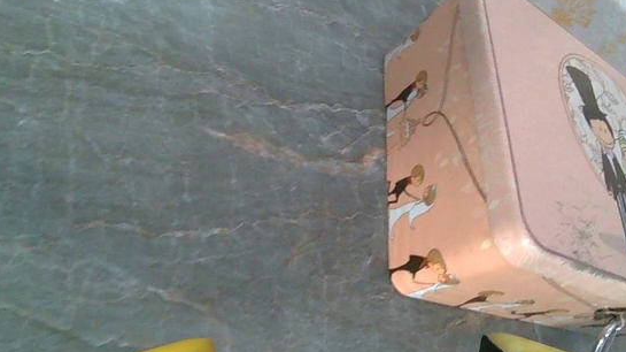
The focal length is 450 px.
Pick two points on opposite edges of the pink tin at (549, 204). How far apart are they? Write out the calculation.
Physical size ≈ 19.4 cm
Endpoints: (549, 17), (549, 324)
Size in pixels = 324 − 17 = 307 px
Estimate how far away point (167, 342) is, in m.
0.169
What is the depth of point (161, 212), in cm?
18.6
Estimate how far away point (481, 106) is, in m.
0.215
